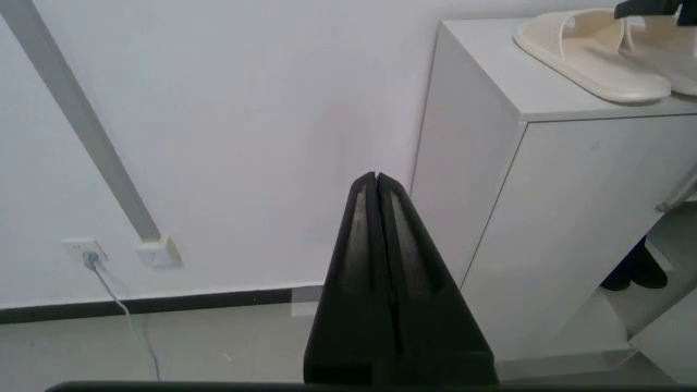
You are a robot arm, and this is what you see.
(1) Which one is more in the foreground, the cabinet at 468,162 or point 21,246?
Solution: The cabinet at 468,162.
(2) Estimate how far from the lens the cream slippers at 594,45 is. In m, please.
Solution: 0.344 meters.
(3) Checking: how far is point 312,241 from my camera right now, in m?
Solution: 0.701 meters.
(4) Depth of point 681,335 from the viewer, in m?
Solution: 0.576 meters.
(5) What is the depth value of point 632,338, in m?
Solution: 0.663 meters.
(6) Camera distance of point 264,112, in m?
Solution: 0.510 meters.
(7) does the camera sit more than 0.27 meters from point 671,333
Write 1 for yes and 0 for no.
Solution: 1
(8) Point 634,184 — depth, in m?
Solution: 0.350 meters.
